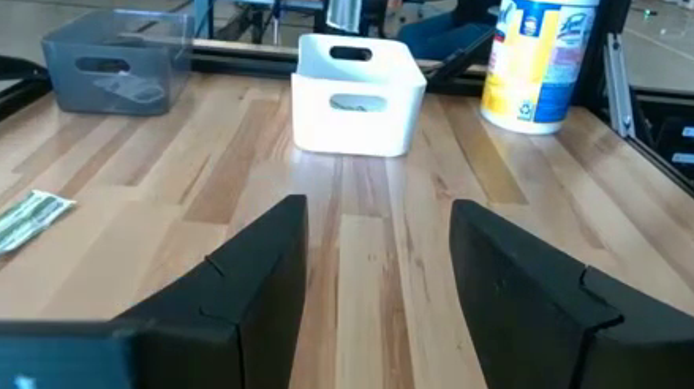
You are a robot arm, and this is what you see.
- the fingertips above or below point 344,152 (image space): below
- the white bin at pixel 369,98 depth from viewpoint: 20.6 inches
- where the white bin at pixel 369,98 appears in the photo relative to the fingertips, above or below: above
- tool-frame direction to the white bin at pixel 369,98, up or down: down
